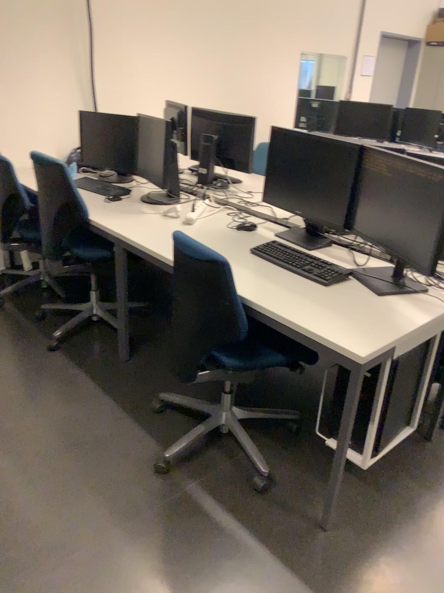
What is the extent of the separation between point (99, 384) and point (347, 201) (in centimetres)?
147

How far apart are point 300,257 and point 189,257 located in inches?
27.7

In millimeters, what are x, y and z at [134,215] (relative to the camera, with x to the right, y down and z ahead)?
(-473, -405, 2666)

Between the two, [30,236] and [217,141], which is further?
[217,141]

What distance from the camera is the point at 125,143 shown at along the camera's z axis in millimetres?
3299

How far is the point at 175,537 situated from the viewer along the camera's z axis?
1.68 m

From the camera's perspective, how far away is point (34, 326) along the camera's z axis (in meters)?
2.92

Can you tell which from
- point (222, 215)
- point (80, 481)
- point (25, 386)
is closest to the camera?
point (80, 481)

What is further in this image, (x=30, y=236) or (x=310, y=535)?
(x=30, y=236)

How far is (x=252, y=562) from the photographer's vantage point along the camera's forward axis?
1.61 metres

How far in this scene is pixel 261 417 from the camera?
7.07ft

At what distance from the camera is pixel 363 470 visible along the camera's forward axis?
2014mm

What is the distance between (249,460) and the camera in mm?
1934

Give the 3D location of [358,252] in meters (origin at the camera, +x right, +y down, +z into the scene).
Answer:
(0.65, -0.18, 2.30)

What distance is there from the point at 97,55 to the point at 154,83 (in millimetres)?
561

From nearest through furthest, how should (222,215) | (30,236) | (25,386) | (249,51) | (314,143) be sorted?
1. (314,143)
2. (25,386)
3. (222,215)
4. (30,236)
5. (249,51)

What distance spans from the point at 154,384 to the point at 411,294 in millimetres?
1315

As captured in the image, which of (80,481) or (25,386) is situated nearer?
(80,481)

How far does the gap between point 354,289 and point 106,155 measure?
224 centimetres

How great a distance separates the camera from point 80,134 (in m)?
3.64

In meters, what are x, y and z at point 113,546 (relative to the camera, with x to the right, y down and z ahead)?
(-0.36, 0.86, 1.64)

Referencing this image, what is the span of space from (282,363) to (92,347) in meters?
1.25

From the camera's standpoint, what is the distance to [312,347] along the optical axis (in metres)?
1.73
